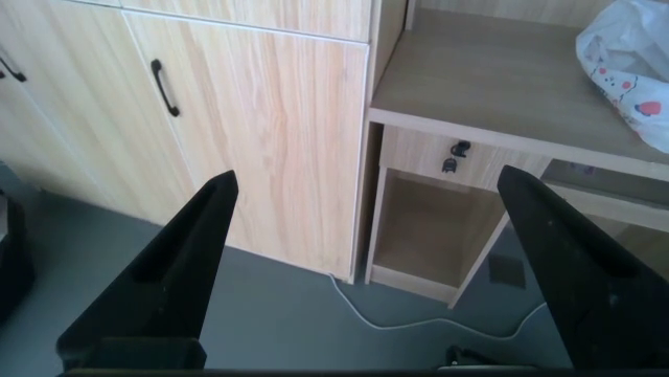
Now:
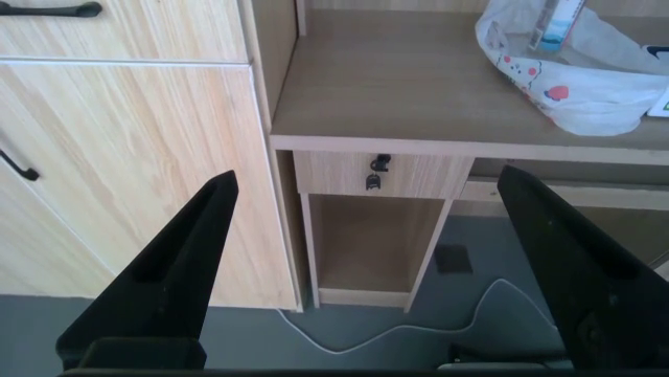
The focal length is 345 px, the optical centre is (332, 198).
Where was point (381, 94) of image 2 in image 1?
[471, 89]
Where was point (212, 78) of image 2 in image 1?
[335, 51]
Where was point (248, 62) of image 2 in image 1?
[367, 42]
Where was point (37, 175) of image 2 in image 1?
[178, 113]
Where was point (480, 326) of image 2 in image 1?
[523, 338]
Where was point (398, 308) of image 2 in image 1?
[443, 302]
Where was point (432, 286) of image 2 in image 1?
[481, 290]
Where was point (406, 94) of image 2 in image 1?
[495, 93]
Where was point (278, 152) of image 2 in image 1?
[371, 124]
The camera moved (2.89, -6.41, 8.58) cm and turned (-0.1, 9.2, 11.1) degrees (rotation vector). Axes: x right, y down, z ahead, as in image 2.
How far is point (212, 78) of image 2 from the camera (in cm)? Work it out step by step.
Same point in image 1: (335, 51)
Lens distortion: small
Without the rotation = (335, 51) rotated by (0.1, -9.2, -11.1) degrees = (250, 55)
Shift in x = 250 − 212 = 38 px
Pixels from centre = 250 − 332 = -82 px
Depth = (focal length × move right − pixels from centre × move ahead) / shift = (345 × 2.89 − (-82) × 8.58) / 38 = (997.05 − (-703.56)) / 38 = 1700.61 / 38 = 44.8 cm
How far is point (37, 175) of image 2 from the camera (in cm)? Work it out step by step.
Same point in image 1: (178, 113)
Lens distortion: small
Without the rotation = (178, 113) rotated by (0.1, -9.2, -11.1) degrees = (90, 144)
Shift in x = 90 − 37 = 53 px
Pixels from centre = 90 − 332 = -242 px
Depth = (focal length × move right − pixels from centre × move ahead) / shift = (345 × 2.89 − (-242) × 8.58) / 53 = (997.05 − (-2076.36)) / 53 = 3073.41 / 53 = 58.0 cm
